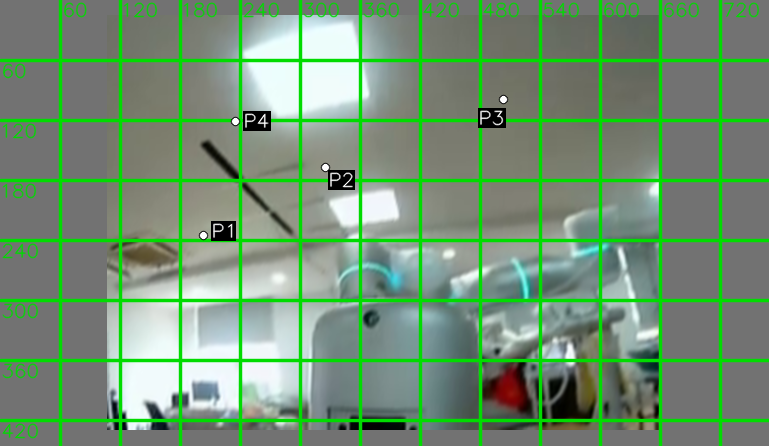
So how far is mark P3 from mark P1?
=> About 3.14 metres
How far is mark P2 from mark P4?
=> About 0.87 metres
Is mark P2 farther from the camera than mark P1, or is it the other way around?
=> Mark P1
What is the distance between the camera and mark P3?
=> About 2.27 metres
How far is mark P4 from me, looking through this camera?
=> About 2.16 metres
